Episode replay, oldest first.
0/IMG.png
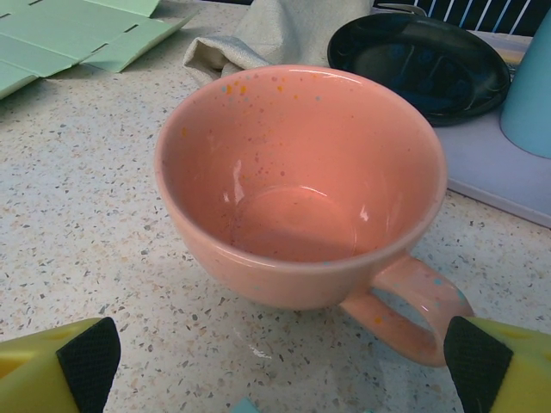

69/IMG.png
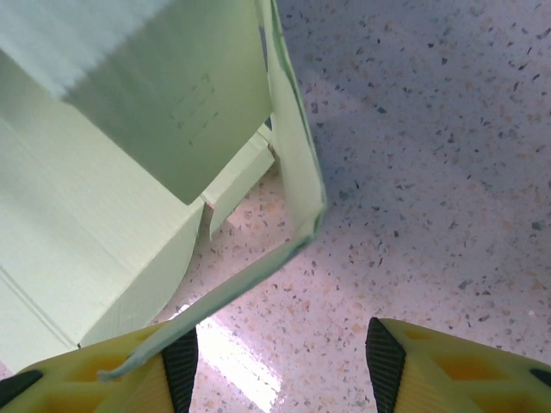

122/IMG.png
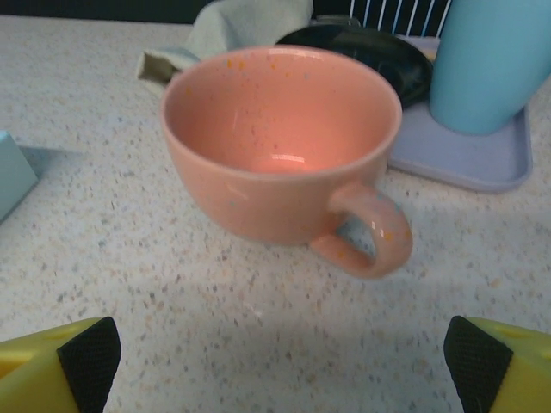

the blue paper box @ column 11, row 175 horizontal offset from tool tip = left by 17.0 cm
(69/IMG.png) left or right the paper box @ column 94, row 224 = left
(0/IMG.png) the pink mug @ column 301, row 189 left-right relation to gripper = right
